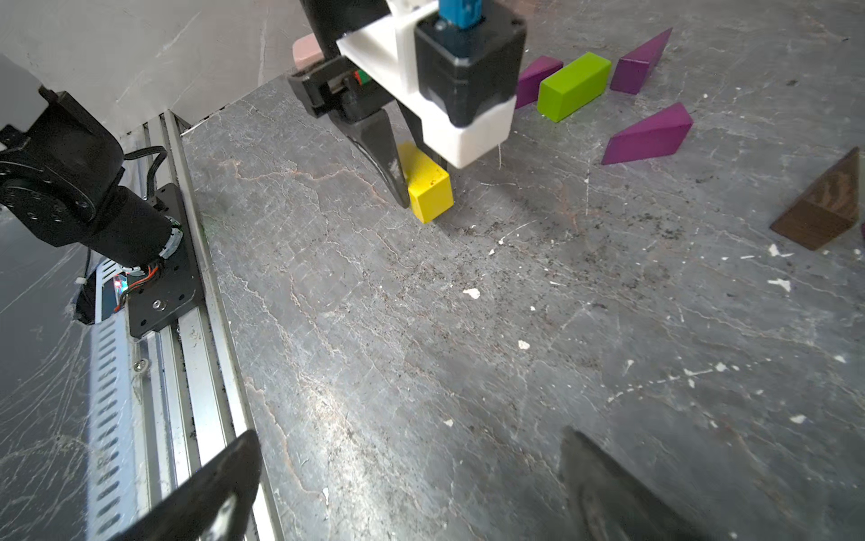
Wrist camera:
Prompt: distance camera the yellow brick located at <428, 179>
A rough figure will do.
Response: 0.22 m

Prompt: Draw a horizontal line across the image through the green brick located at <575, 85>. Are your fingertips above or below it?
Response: Below

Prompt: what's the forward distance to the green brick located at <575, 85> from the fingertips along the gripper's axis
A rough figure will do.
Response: 0.27 m

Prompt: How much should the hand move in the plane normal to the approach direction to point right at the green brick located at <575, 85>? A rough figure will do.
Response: Right 0.15 m, up 0.11 m

